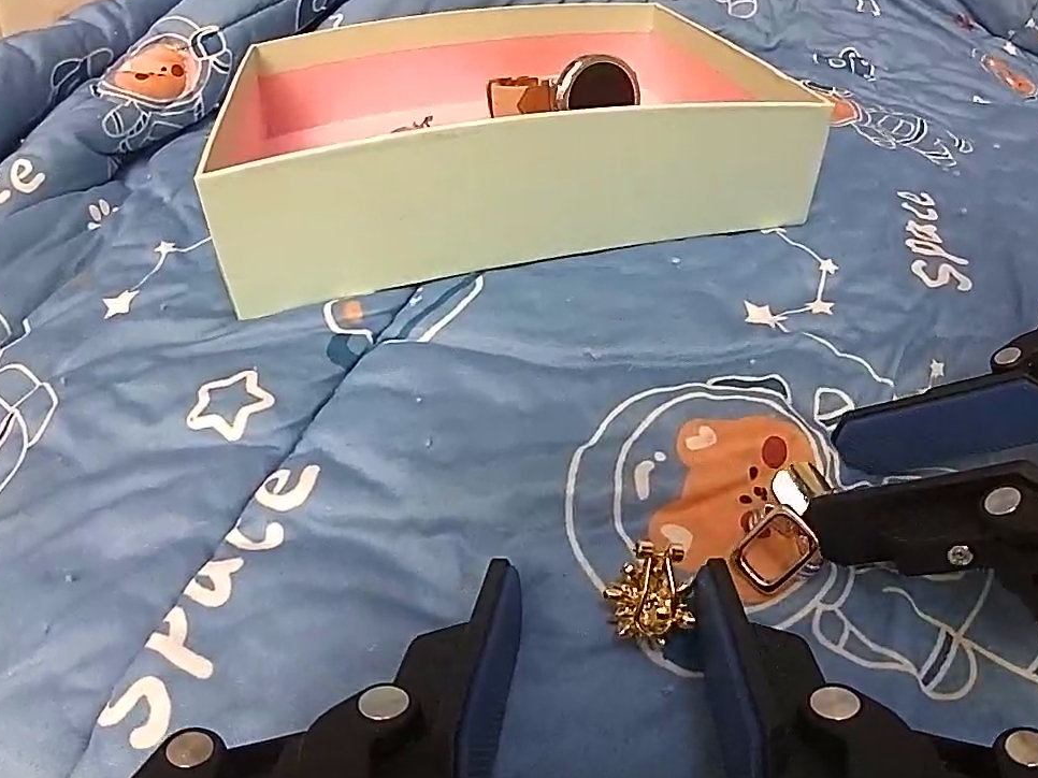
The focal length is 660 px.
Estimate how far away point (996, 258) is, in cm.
22.3
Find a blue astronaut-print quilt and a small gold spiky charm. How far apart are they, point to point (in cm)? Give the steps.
Blue astronaut-print quilt: pixel (83, 516), depth ≈ 11.4 cm
Small gold spiky charm: pixel (650, 603), depth ≈ 11.7 cm
Difference in the image plane ≈ 12.7 cm
Depth difference = 11.7 - 11.4 = 0.3 cm
Total distance = √(difference in the image plane² + depth difference²) = √(12.7² + 0.3²) = 12.7 cm
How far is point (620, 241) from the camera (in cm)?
20.7
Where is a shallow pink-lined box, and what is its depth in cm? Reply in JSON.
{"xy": [358, 167], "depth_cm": 15.7}
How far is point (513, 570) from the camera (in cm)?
11.4
